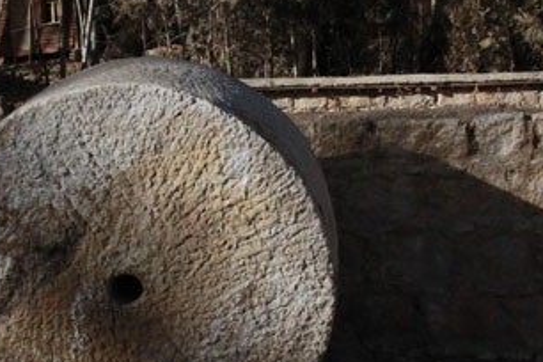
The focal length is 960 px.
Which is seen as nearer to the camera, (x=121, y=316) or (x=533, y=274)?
(x=121, y=316)

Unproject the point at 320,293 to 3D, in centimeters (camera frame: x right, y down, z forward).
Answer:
(14, 32, 280)

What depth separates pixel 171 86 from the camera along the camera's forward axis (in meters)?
2.78

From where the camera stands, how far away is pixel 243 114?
111 inches

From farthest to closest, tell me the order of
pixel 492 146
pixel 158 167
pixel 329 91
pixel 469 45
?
1. pixel 469 45
2. pixel 329 91
3. pixel 492 146
4. pixel 158 167

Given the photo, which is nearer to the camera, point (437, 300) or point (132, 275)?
point (132, 275)

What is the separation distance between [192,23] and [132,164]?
5276 millimetres

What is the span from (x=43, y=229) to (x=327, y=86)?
3205 millimetres

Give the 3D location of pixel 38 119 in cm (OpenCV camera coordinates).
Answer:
(-68, -18, 277)

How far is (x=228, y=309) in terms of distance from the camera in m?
2.81

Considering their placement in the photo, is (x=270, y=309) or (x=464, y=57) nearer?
(x=270, y=309)

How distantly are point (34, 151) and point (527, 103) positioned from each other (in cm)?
355

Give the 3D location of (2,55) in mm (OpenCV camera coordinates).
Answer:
(-3753, -1746, 13178)

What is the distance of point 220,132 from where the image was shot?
9.03 feet

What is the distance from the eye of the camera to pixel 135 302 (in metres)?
2.82

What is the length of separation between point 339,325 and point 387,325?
203 mm

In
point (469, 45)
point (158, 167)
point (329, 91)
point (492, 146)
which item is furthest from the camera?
point (469, 45)

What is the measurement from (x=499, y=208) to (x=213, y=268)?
65.9 inches

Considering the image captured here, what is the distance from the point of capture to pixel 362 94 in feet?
18.9

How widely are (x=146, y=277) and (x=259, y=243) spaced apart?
1.14 feet

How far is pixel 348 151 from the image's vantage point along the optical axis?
4063mm

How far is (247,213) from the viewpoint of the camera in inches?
109

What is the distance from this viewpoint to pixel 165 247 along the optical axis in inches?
110
